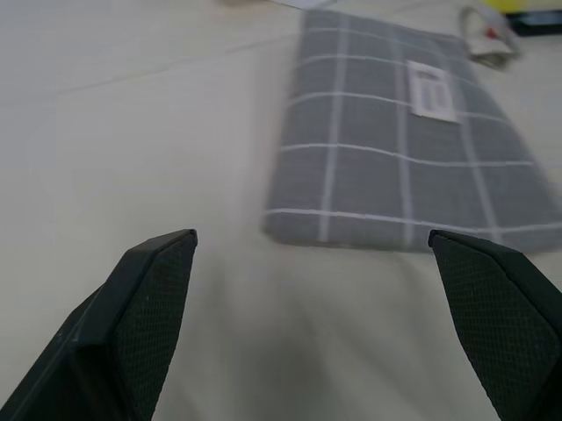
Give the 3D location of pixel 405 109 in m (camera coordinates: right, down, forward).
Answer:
(0.068, -0.057, 0.189)

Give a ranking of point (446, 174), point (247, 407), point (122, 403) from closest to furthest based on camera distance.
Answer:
point (122, 403), point (247, 407), point (446, 174)

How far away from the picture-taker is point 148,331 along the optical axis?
2.68 inches

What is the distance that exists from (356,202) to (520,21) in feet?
0.935

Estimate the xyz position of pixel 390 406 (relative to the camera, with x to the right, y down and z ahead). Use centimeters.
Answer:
(3.2, 5.6, 10.0)

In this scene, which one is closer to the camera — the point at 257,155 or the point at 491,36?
the point at 257,155

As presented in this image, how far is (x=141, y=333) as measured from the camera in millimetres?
65

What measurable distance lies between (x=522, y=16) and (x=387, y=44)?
17.5 centimetres

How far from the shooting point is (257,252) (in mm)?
142

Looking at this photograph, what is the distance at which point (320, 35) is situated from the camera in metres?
0.233

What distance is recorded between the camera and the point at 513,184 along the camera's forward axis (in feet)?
0.528

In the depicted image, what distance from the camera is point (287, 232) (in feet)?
0.465

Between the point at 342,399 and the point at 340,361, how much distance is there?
0.037ft

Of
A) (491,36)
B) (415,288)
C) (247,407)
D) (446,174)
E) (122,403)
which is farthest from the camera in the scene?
(491,36)

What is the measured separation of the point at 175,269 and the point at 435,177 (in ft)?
0.414

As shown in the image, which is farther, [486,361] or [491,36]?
[491,36]

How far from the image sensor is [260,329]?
0.118 metres

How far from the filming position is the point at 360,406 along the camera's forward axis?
0.338 feet

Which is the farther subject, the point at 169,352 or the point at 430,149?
the point at 430,149

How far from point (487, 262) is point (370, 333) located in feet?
0.174

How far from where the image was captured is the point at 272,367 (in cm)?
11.0

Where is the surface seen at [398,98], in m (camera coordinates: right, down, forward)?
(0.066, -0.065, 0.194)
